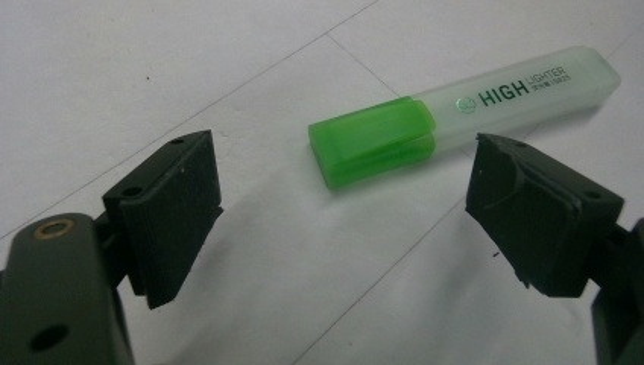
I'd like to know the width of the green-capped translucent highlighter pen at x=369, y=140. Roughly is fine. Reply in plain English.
The physical width of the green-capped translucent highlighter pen at x=369, y=140 comes out to 2 cm.
